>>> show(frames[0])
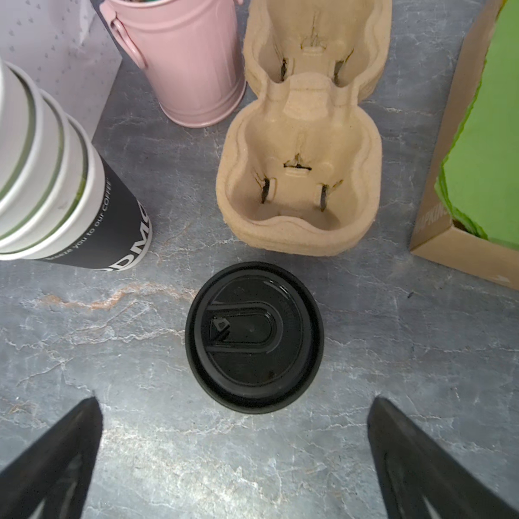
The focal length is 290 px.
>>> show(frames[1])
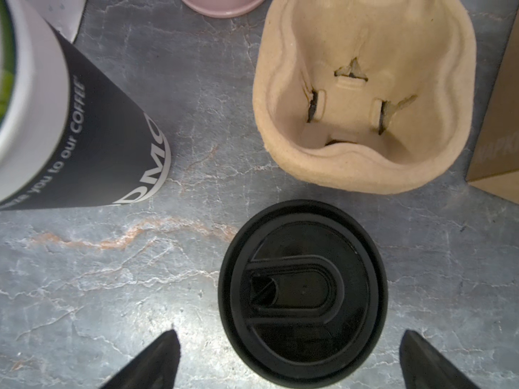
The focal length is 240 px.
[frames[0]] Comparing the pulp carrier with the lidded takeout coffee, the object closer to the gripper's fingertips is the lidded takeout coffee.
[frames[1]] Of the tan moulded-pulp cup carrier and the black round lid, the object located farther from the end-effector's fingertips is the tan moulded-pulp cup carrier.
